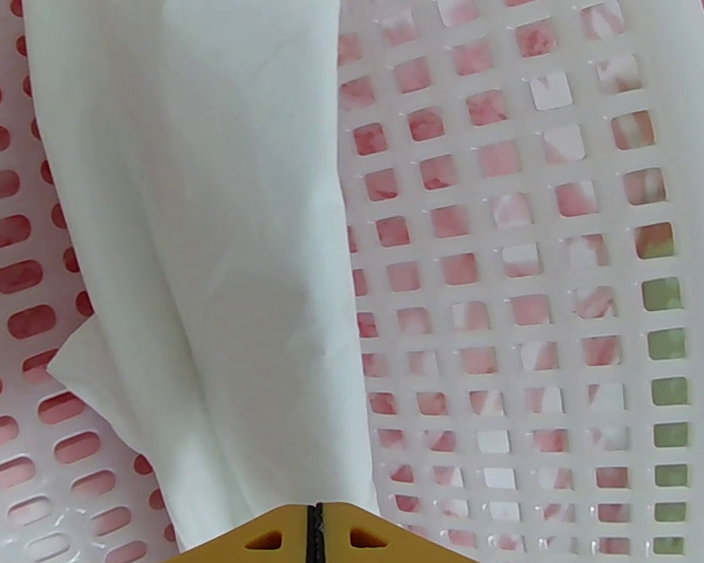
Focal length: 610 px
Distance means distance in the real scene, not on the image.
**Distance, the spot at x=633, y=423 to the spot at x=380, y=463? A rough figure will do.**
Approx. 7 centimeters

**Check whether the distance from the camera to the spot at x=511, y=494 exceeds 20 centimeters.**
No

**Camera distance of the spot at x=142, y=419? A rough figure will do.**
Approx. 12 centimeters

